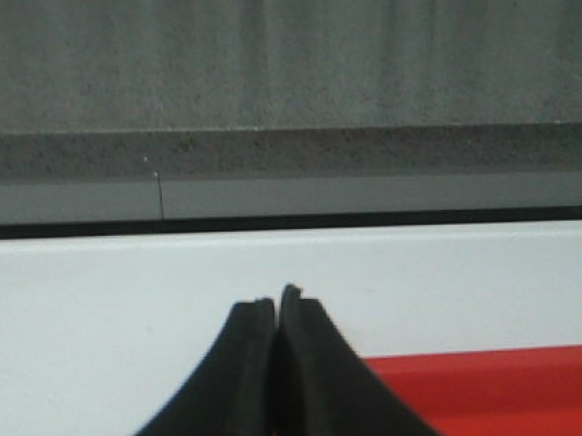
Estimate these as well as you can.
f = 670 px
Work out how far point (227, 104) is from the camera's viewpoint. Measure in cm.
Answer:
Depth: 56.3 centimeters.
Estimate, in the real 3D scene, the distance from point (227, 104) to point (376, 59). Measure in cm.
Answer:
Best guess: 18.2 centimeters.
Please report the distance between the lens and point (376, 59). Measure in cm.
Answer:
Roughly 66.4 centimeters from the viewpoint.
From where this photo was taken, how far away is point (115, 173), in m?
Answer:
Depth: 0.537 meters.
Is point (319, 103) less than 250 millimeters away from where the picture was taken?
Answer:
No.
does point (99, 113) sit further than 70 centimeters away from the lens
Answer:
No.
